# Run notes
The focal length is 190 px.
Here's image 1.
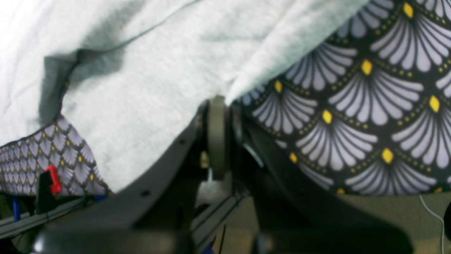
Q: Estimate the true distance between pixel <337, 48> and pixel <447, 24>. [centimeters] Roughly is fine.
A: roughly 4 centimeters
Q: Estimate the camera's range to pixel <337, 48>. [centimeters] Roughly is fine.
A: roughly 9 centimeters
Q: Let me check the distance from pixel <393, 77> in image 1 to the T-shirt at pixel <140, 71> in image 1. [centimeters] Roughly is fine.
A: roughly 15 centimeters
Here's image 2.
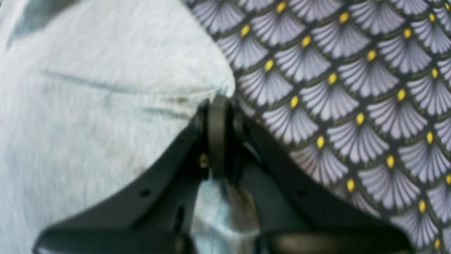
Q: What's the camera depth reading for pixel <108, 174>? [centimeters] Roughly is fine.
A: roughly 13 centimeters
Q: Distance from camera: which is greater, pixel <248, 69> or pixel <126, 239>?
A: pixel <248, 69>
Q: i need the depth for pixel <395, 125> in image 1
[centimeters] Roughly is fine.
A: roughly 8 centimeters
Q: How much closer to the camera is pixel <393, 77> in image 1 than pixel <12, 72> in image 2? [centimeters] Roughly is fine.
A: 6 centimeters
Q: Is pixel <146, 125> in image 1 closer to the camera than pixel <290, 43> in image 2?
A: no
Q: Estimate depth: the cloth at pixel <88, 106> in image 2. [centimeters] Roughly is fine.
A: roughly 13 centimeters
